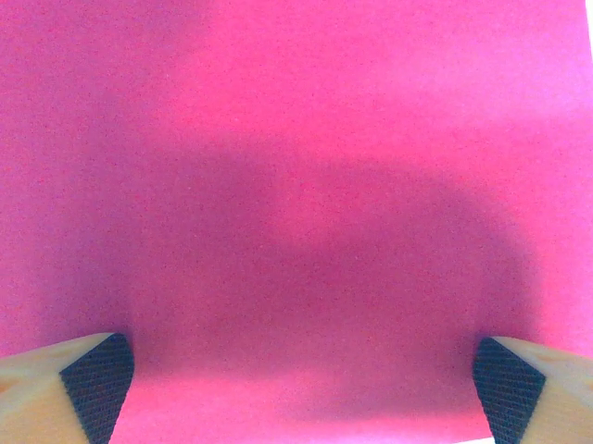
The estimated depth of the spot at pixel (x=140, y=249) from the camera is 9.0 cm.
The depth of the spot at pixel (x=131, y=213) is 8.9 cm.
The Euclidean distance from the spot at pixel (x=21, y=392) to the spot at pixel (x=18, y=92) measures 6.8 cm.
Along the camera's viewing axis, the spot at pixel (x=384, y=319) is 9.1 cm out.
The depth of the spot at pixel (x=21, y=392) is 6.3 cm.
